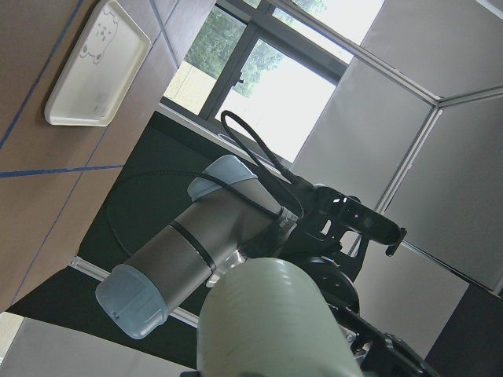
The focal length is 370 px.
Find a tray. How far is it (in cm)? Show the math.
Position in the image: (111, 50)
Endpoints: (72, 125), (128, 16)
Apparent size = √((128 - 72)² + (125 - 16)²) = 123 px
Physical size ≈ 22.4 cm
Depth = focal length · physical size / apparent size = 370 · 22.4 / 123 = 67.4 cm
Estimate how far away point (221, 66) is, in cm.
265.5
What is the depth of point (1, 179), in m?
0.553
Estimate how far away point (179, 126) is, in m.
2.091
